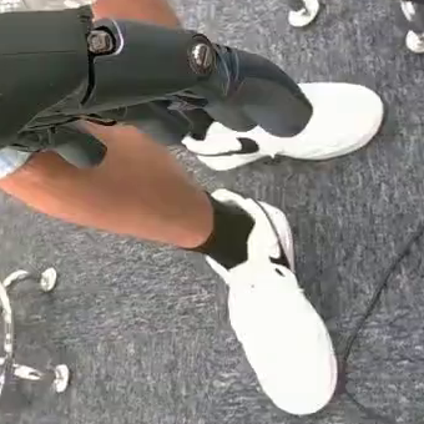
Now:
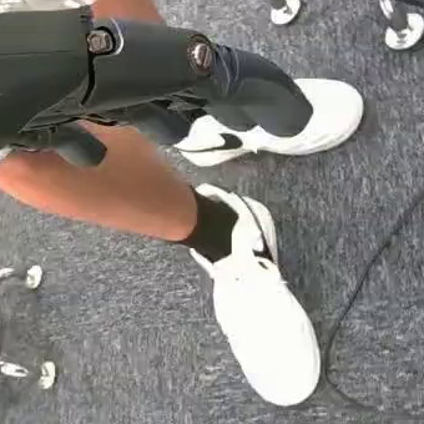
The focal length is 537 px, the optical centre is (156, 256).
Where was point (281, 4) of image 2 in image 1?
[299, 6]
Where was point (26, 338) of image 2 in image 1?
[40, 340]
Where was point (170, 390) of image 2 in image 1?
[183, 396]
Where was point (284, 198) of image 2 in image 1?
[302, 204]
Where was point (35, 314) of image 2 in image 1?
[49, 317]
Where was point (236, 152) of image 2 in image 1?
[252, 157]
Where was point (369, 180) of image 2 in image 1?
[389, 186]
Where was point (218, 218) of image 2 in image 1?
[234, 224]
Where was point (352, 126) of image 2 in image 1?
[371, 131]
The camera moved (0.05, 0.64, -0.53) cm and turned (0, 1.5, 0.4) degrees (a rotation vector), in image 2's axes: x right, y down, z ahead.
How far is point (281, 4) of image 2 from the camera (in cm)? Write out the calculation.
Match in image 1: (299, 6)
Lens distortion: small
Corrected for the turn = (299, 6) rotated by (0, -1.5, -0.4) degrees = (282, 7)
Parallax in y = 7 - 4 = 3 px, too small to triangulate
Depth by eye ≈ 76.0 cm
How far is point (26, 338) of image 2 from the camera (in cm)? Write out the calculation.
Match in image 1: (40, 340)
Lens distortion: small
Corrected for the turn = (40, 340) rotated by (0, -1.5, -0.4) degrees = (26, 341)
Parallax in y = 341 - 338 = 3 px, too small to triangulate
Depth by eye ≈ 97.8 cm
